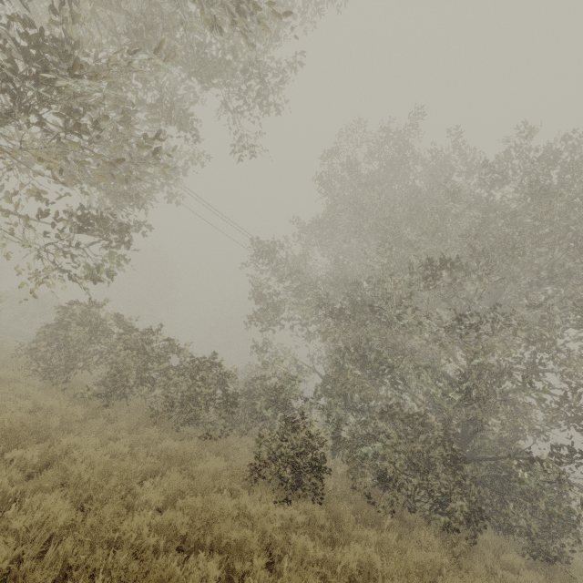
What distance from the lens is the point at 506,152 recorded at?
9719mm

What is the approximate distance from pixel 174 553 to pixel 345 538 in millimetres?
3921

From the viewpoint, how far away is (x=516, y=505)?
952 centimetres

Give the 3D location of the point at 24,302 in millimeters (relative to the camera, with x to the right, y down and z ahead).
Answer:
(-23417, 997, 25531)

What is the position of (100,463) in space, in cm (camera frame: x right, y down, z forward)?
(-364, 327, 555)

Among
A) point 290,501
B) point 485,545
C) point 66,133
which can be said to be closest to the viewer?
point 66,133

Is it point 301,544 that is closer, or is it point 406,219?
point 301,544

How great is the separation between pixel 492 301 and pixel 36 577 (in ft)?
40.6

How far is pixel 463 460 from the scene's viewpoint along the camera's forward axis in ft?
26.5

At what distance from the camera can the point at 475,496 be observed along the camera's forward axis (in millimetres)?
8547

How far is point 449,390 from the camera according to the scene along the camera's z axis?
8.30 meters

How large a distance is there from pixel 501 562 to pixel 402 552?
3.98 metres

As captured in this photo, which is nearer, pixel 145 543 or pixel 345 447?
pixel 145 543

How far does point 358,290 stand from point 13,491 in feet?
36.2

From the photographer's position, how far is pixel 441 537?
7887mm

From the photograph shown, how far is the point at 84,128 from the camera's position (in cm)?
450

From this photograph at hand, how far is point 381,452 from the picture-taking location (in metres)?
8.57

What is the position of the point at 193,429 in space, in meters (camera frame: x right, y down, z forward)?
(-3.66, 5.16, 10.90)

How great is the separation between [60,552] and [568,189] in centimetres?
1286

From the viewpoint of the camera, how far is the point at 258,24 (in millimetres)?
4887

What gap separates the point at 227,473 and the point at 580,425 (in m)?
10.8

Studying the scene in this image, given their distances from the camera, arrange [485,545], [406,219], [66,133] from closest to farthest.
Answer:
[66,133]
[485,545]
[406,219]
